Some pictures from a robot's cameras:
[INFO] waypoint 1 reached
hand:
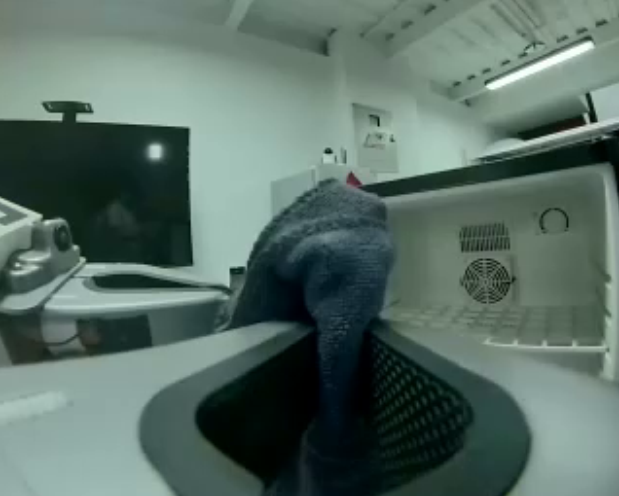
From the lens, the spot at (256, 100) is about 2.0 m away.
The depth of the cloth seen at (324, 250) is 0.1 m.
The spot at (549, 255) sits 0.4 m from the camera.
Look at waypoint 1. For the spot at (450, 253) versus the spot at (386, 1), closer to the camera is the spot at (450, 253).
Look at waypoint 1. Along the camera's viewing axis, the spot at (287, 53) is 2.1 m out.
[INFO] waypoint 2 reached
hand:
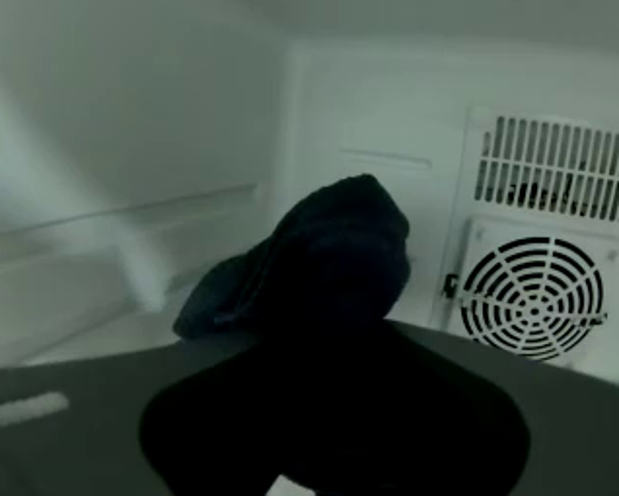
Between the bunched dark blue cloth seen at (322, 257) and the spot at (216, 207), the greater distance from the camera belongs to the spot at (216, 207).
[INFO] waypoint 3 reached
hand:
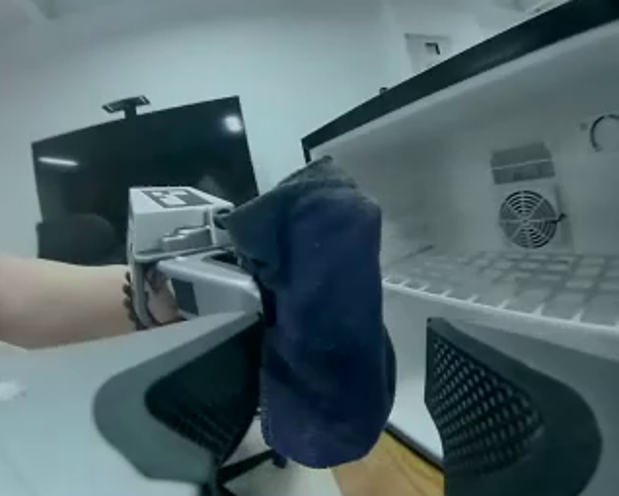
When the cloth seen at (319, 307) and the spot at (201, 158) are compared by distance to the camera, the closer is the cloth seen at (319, 307).
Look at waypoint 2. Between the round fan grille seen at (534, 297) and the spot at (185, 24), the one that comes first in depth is the spot at (185, 24).
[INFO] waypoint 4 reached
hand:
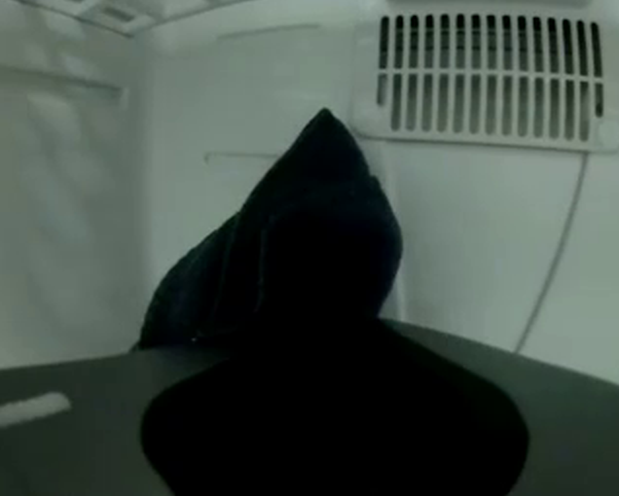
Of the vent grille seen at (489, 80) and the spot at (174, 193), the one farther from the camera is the spot at (174, 193).
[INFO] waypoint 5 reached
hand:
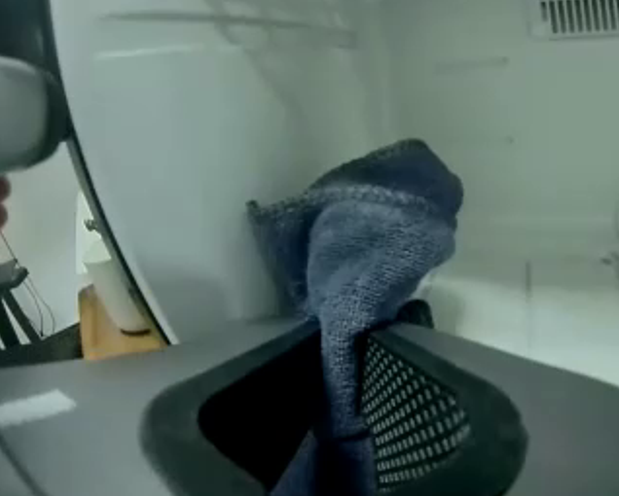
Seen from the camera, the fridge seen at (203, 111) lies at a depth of 0.1 m.
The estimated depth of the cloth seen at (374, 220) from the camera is 0.1 m.
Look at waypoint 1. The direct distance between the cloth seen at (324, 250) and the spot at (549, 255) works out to 0.5 m.
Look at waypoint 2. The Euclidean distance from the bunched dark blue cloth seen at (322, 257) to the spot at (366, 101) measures 0.1 m.
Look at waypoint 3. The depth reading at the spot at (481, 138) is 0.4 m.
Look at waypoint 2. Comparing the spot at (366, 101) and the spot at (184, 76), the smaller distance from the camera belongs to the spot at (184, 76).
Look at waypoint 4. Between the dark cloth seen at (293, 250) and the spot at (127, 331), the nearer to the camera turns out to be the dark cloth seen at (293, 250).
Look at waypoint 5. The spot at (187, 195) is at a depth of 0.1 m.
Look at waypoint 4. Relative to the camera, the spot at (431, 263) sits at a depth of 0.1 m.
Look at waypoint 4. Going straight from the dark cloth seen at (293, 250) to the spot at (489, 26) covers 0.1 m.
